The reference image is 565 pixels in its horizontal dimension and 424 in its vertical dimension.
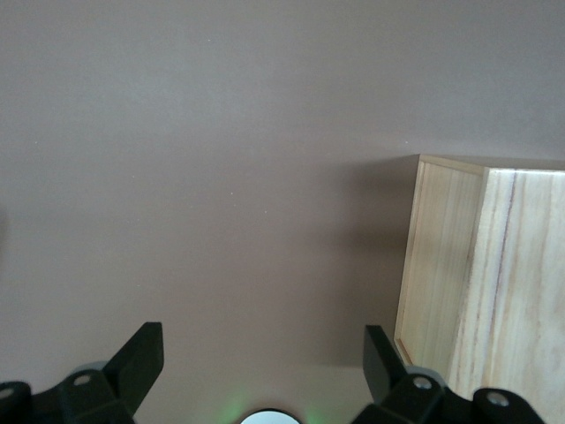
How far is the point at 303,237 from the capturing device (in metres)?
0.606

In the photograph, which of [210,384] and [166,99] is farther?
[210,384]

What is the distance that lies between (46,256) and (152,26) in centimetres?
45.3

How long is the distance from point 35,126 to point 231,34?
1.208 feet

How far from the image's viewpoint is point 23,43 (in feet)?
1.795

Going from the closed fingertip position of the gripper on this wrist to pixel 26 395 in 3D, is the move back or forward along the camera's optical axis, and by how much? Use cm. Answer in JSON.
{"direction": "back", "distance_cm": 6.7}

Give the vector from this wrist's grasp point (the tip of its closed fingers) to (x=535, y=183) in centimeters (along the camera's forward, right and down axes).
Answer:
(19.3, 27.4, -9.6)

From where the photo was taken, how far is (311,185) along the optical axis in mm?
584

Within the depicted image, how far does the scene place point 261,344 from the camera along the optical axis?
65.9 cm

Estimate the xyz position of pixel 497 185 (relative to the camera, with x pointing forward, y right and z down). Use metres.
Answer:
(0.359, 0.225, -0.032)

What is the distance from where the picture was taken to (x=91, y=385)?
10.3cm

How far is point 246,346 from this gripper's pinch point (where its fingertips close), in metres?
0.536

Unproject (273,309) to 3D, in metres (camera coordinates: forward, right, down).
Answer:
(0.641, -0.023, 0.176)

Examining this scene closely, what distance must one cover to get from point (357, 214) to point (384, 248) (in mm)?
80

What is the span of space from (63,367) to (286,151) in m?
0.625

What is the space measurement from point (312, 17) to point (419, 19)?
163 millimetres

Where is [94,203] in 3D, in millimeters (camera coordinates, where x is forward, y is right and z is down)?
(605, -341, -22)

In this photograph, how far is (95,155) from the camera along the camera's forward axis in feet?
1.919

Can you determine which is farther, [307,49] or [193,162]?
[193,162]

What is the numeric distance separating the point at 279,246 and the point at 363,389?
0.339m

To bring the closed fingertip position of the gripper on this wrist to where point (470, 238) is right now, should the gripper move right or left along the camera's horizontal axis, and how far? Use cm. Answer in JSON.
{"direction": "right", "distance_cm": 22.1}

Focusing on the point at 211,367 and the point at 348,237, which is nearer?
the point at 348,237

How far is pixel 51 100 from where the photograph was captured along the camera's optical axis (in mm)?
566

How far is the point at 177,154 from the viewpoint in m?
0.579

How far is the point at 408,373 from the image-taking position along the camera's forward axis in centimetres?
11.9
